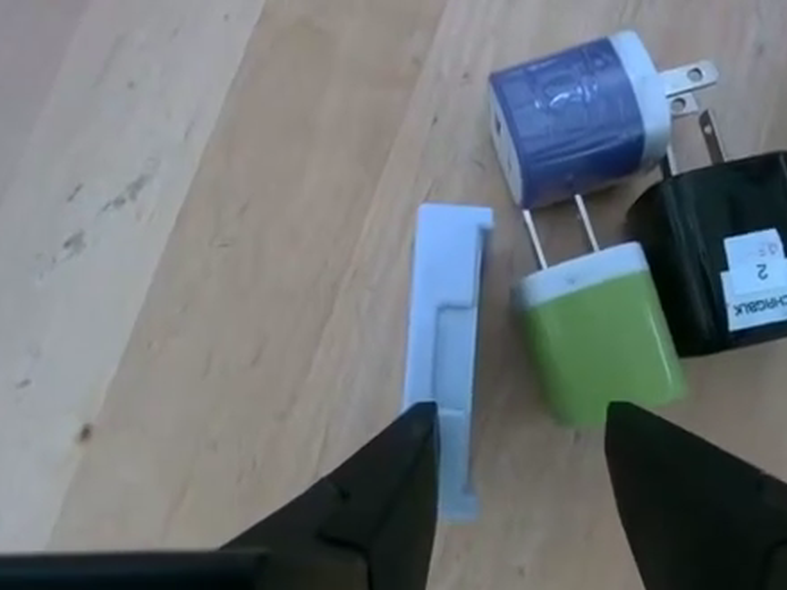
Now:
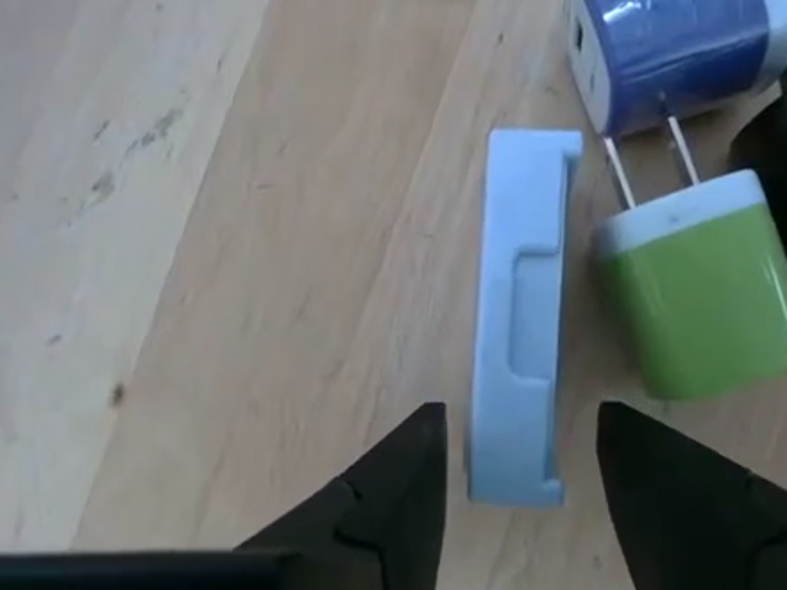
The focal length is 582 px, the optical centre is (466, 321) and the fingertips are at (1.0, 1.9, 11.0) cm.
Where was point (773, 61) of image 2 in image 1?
[651, 153]
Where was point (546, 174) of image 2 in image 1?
[463, 243]
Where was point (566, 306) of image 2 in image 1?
[483, 351]
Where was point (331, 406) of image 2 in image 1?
[285, 441]
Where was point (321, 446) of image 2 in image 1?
[275, 476]
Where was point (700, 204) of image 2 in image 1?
[594, 269]
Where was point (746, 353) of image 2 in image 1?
[632, 389]
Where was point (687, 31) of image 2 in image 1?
[580, 129]
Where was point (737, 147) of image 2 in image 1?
[630, 218]
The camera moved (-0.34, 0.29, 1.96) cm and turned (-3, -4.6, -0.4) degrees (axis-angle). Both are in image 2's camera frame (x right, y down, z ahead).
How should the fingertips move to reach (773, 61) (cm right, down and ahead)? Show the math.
Match in image 1: (651, 153)
Lens distortion: small
Without the rotation = (651, 153) rotated by (3, 4.6, 0.4) degrees = (709, 115)
Parallax in x = 709 − 773 = -64 px
Pixels from centre = 709 − 466 = 243 px
Depth = (focal length × move right − pixels from centre × move ahead) / parallax = (582 × (-0.34) − 243 × 1.96) / (-64) = (-197.88 − 476.28) / (-64) = -674.16 / (-64) = 10.5 cm
Right of the camera = (x − centre x) × depth / focal length = (773 − 466) × 10.5 / 582 = 5.5 cm
Down from the camera = (y − centre y) × depth / focal length = (61 − 321) × 10.5 / 582 = -4.7 cm
Offset = (right, down, depth) − fingertips = (5.5, -4.7, 10.5) − (1.0, 1.9, 11.0) = (4.5, -6.6, -0.5) cm
Between the fingers? no
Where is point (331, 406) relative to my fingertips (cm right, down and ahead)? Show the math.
Match in image 1: (285, 441)
Lens distortion: small
Without the rotation = (285, 441) rotated by (3, 4.6, 0.4) degrees = (336, 406)
Parallax in x = 336 − 331 = 5 px, too small to triangulate
Depth by eye ≈ 12.9 cm
Right of the camera = (x − centre x) × depth / focal length = (331 − 466) × 12.9 / 582 = -3.0 cm
Down from the camera = (y − centre y) × depth / focal length = (406 − 321) × 12.9 / 582 = 1.9 cm
Offset = (right, down, depth) − fingertips = (-3.0, 1.9, 12.9) − (1.0, 1.9, 11.0) = (-4.0, 0.0, 1.9) cm
Between the fingers? no
